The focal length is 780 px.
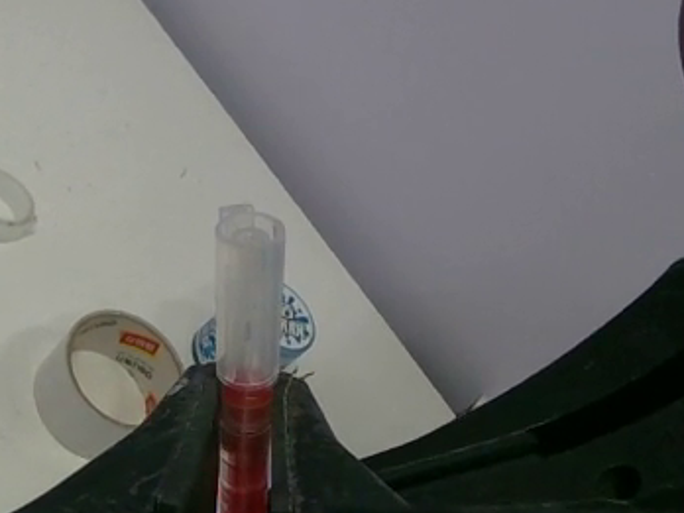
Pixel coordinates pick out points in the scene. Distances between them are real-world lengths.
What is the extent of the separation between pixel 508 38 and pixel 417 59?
8.6 cm

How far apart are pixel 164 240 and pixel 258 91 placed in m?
0.27

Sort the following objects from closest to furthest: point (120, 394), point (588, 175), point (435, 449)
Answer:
point (435, 449) → point (120, 394) → point (588, 175)

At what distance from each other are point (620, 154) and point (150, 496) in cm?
66.7

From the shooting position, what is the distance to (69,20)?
71.3 cm

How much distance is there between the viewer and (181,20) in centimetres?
85.1

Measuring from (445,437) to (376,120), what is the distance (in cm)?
63.0

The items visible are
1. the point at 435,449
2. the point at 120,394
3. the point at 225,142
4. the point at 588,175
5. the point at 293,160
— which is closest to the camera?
the point at 435,449

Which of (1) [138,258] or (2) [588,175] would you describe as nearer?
(1) [138,258]

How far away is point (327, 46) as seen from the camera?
78.3cm

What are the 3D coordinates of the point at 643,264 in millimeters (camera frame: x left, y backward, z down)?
(-263, -699, 8)

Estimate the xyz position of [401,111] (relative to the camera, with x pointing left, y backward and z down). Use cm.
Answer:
(-5.6, -76.6, -14.0)

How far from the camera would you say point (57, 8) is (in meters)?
0.71

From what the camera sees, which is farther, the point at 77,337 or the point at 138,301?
the point at 138,301

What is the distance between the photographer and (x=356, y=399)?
673 mm

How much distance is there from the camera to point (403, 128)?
768 millimetres

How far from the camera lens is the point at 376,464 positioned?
17.0 cm

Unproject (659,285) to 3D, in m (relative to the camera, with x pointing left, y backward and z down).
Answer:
(-0.073, -0.184, 0.007)

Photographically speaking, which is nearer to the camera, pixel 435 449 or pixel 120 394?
pixel 435 449

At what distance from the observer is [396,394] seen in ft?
2.37

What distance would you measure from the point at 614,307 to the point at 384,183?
0.25 meters

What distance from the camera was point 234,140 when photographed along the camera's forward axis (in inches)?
30.88

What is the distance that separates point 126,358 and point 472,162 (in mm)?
388
